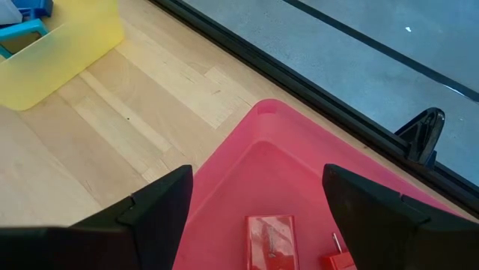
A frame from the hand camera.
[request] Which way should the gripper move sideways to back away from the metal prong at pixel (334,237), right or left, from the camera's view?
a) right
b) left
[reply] b
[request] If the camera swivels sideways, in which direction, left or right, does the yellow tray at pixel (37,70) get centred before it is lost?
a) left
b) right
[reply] a
